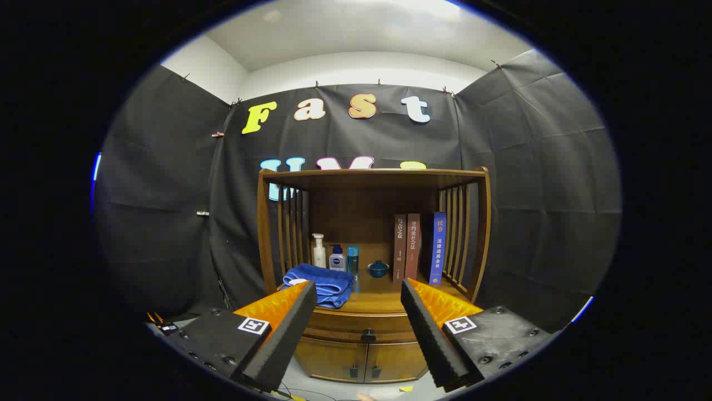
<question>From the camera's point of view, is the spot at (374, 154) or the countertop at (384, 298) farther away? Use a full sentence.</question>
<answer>From the camera's viewpoint, the farther of the countertop at (384, 298) and the spot at (374, 154) is the spot at (374, 154).</answer>
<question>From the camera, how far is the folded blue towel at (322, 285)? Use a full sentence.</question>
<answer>Seen from the camera, the folded blue towel at (322, 285) lies at a depth of 43.2 cm.</answer>
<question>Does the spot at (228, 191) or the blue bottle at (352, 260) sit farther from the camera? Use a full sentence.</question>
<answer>Comparing the spot at (228, 191) with the blue bottle at (352, 260), the object at greater depth is the spot at (228, 191).</answer>
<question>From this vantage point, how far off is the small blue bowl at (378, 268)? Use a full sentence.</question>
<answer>The distance from the camera to the small blue bowl at (378, 268) is 60.3 cm.</answer>
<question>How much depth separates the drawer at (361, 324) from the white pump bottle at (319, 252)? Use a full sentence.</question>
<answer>From the camera, the white pump bottle at (319, 252) is more distant than the drawer at (361, 324) by 25.3 cm.</answer>
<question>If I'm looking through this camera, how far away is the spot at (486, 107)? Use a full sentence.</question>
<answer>By my estimate, the spot at (486, 107) is 85.7 cm from the camera.</answer>
